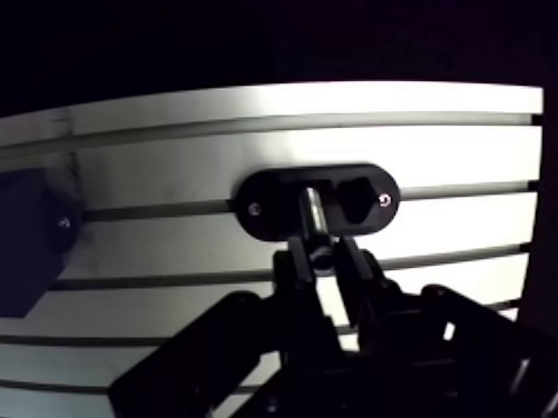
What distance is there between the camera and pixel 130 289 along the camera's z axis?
28.2 cm

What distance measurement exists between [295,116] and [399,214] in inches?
3.74

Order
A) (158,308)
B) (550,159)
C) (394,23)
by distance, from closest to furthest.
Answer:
(158,308)
(394,23)
(550,159)

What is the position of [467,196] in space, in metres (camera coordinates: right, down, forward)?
(0.135, -0.009, 0.285)

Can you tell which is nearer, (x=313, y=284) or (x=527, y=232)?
(x=313, y=284)

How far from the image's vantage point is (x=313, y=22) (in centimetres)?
113.4

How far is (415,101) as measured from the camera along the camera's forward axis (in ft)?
0.85

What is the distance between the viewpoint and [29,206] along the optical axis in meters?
0.23

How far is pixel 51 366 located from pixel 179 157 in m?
0.21

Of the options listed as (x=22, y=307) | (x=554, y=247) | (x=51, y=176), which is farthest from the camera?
(x=554, y=247)

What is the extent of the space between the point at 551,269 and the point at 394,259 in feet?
5.06

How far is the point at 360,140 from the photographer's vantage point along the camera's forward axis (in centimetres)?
26.4

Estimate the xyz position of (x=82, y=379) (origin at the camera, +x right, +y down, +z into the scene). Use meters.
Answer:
(-0.158, 0.140, 0.302)

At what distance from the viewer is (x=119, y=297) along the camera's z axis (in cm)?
28.3

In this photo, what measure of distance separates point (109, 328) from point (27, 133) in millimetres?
152

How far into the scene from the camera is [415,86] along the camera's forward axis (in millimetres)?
257

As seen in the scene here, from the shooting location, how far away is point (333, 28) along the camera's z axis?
3.748 feet

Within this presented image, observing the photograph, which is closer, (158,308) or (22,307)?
(22,307)

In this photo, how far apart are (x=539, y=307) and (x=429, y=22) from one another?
1181mm

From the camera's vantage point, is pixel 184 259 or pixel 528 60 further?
pixel 528 60

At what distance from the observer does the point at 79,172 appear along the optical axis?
10.01 inches

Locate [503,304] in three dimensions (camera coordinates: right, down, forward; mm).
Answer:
(189, 78, 316)

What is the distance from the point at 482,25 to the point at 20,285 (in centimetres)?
142.2
